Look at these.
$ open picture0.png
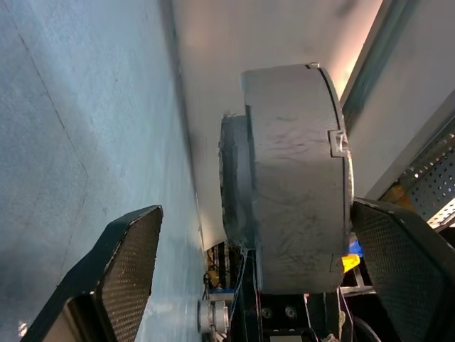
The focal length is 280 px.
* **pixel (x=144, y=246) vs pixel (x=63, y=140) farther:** Pixel (x=63, y=140)
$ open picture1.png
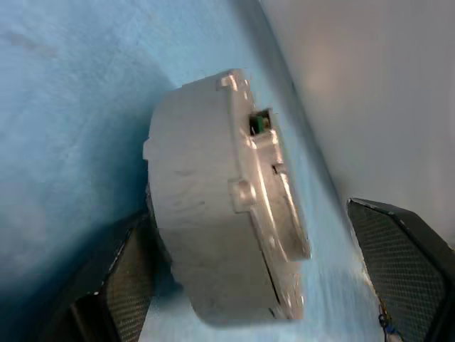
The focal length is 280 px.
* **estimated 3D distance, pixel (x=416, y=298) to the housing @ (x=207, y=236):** 55 mm
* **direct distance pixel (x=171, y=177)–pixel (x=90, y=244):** 34 mm
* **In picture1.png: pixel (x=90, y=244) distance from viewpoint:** 86 mm
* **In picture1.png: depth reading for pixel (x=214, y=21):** 208 mm
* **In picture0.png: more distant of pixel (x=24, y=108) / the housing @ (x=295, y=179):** Pixel (x=24, y=108)
